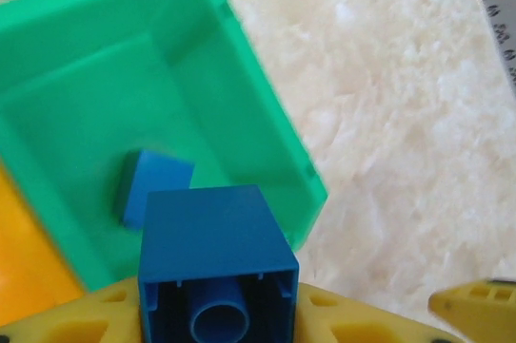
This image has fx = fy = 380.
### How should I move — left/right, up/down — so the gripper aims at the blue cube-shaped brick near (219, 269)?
Left 0 millimeters, then up 21 millimeters

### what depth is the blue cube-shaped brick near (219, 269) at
About 74 millimeters

